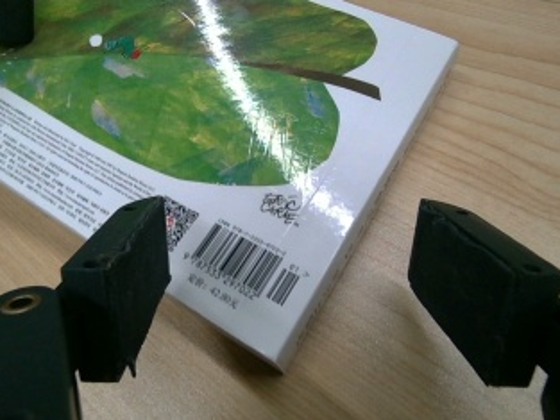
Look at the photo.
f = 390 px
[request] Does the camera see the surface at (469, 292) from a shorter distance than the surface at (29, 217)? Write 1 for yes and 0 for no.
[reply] 1
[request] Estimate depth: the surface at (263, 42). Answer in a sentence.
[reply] The depth of the surface at (263, 42) is 145 millimetres.
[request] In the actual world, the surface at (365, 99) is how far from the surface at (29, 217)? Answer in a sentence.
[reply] The straight-line distance between the surface at (365, 99) and the surface at (29, 217) is 133 millimetres.
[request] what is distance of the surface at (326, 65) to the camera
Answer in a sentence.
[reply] In this image, the depth of the surface at (326, 65) is roughly 134 millimetres.
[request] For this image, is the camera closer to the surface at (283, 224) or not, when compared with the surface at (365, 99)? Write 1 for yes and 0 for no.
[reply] 1
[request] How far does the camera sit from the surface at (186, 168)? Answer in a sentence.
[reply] Seen from the camera, the surface at (186, 168) lies at a depth of 116 millimetres.
